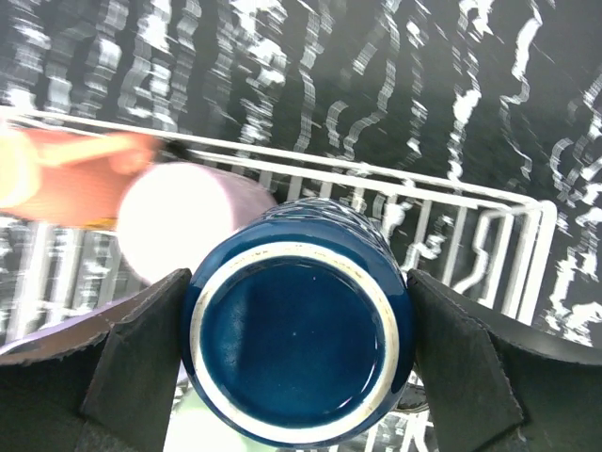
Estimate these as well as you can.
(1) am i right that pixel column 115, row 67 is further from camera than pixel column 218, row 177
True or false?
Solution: true
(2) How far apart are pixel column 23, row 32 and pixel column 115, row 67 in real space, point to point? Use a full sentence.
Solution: Pixel column 115, row 67 lies at a distance from pixel column 23, row 32 of about 132 mm.
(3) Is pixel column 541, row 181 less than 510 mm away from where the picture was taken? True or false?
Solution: true
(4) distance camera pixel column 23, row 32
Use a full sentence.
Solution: Pixel column 23, row 32 is at a depth of 420 mm.
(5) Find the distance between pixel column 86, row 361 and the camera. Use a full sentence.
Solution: Pixel column 86, row 361 sits 72 mm from the camera.
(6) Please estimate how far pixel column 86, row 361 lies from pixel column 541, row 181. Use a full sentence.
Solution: Pixel column 86, row 361 and pixel column 541, row 181 are 337 mm apart.
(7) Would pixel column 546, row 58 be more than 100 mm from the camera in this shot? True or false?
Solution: true
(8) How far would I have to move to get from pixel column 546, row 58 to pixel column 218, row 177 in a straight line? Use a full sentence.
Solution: Taking depth into account, pixel column 546, row 58 and pixel column 218, row 177 are 284 mm apart.
